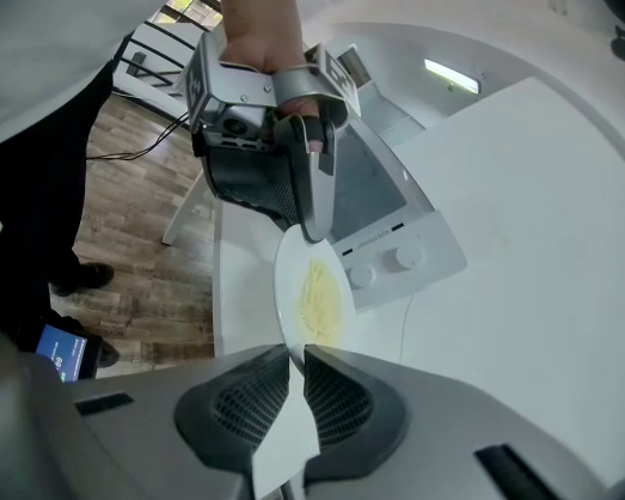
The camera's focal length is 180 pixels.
the spot at (347, 248) z-depth	14 inches
d(the spot at (448, 309), the spot at (234, 219))	27 inches
the spot at (311, 235) camera range	6 inches
the spot at (140, 224) observed depth	27 inches
range to the spot at (234, 219)	11 inches
